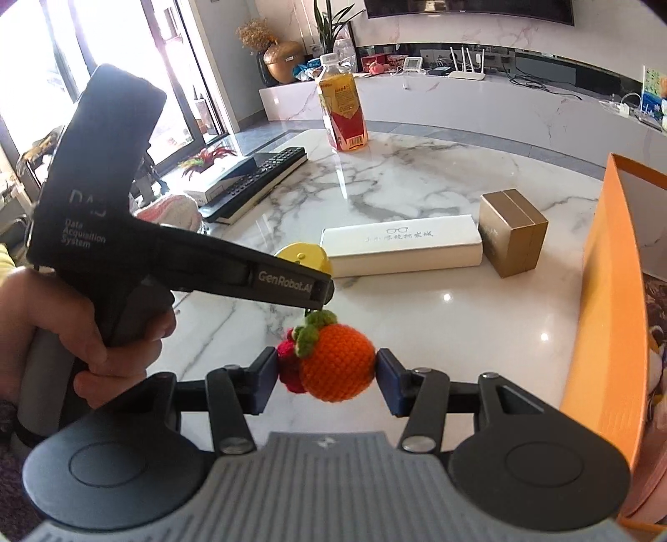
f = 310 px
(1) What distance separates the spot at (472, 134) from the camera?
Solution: About 1.420 m from the camera.
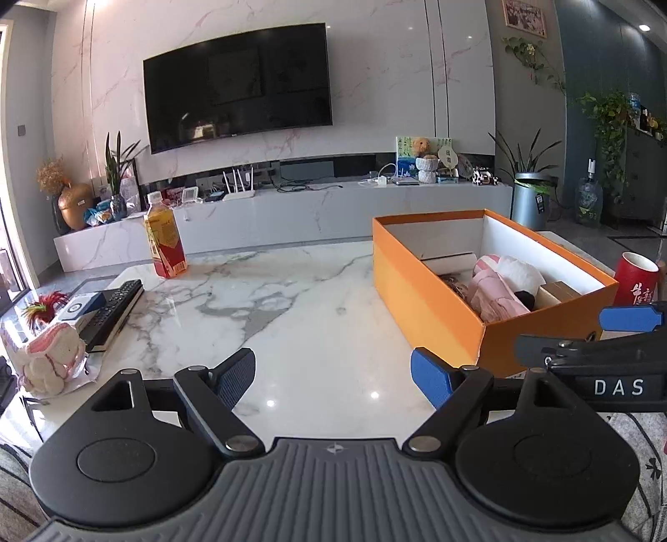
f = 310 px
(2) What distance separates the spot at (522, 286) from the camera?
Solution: About 0.301 m from the camera.
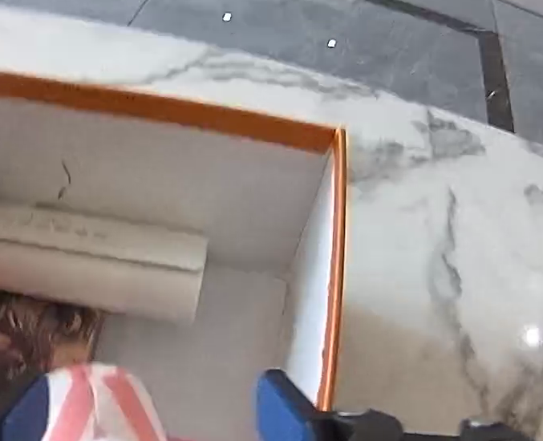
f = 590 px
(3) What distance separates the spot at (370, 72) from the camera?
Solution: About 1.163 m from the camera.
